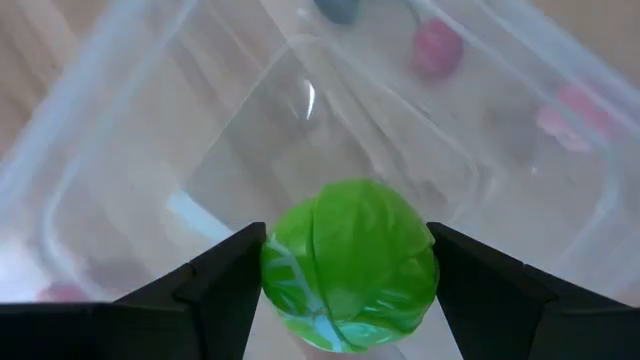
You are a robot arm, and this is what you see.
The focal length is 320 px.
the spot at (364,282)/the spot at (331,179) closer to camera: spot at (364,282)
depth to the spot at (322,152) (mm): 163
the bright green cabbage-like ball near (349,265) z-depth (mm): 81
the spot at (601,111) distance from lens (mm): 154
